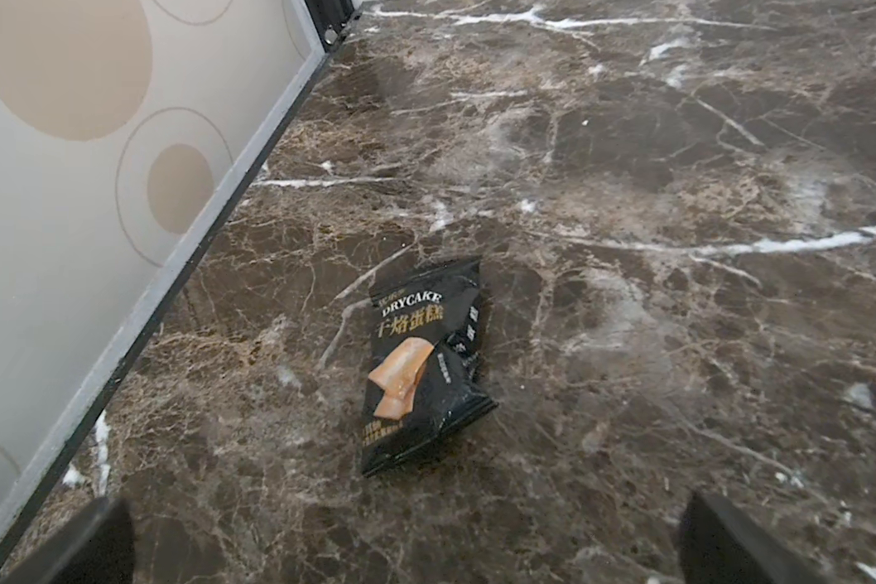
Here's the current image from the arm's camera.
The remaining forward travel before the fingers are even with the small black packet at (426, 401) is 0.08m.
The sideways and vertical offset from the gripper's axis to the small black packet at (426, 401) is 0.01m to the right and 0.06m down.
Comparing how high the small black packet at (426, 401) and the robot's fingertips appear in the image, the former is higher.
